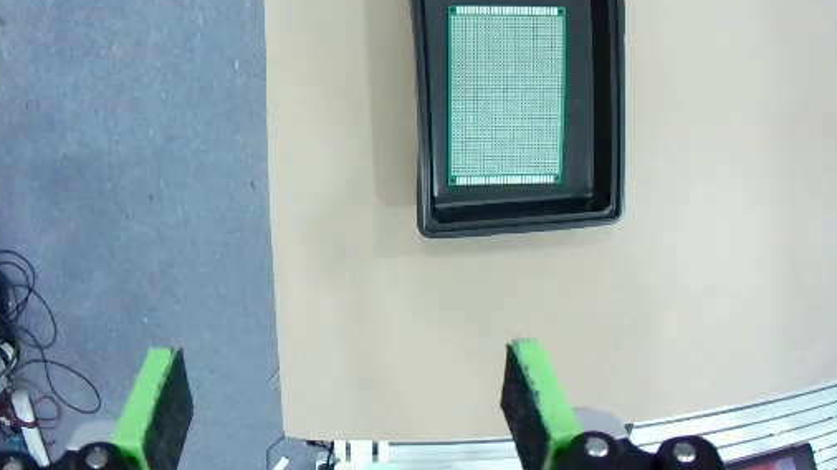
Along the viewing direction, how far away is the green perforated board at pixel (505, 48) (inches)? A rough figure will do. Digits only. 15
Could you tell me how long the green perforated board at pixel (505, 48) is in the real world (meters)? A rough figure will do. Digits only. 0.12
